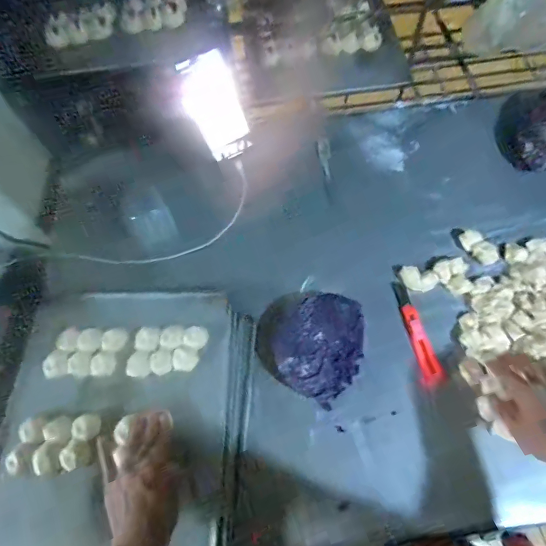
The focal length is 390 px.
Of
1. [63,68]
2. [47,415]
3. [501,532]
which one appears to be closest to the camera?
[501,532]

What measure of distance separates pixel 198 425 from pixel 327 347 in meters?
0.222

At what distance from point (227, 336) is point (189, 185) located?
34.7 cm

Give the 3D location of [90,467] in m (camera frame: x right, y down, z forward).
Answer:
(-0.255, 0.271, 0.549)

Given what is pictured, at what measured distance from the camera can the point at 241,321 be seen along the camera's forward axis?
0.663m

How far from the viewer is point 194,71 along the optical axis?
1.923 ft

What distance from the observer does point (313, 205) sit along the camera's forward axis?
0.823 meters

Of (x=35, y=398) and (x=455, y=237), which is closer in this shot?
(x=35, y=398)

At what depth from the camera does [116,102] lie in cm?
76.1

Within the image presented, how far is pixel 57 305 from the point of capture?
2.147ft

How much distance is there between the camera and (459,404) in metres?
0.605

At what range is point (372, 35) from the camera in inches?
31.73

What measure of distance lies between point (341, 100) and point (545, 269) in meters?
0.509

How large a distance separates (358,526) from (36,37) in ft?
3.105

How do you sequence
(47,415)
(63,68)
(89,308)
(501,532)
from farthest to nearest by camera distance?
1. (63,68)
2. (89,308)
3. (47,415)
4. (501,532)

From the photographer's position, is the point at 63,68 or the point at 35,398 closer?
the point at 35,398

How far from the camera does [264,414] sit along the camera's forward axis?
613 mm

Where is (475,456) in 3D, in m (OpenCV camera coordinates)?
(0.292, 0.265, 0.569)

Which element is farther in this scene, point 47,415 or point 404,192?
point 404,192

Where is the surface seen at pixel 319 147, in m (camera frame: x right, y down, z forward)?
(0.097, -0.263, 0.828)

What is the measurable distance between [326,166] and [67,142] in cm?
51.9

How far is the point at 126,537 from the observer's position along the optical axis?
17.36 inches

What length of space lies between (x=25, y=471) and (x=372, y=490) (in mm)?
483
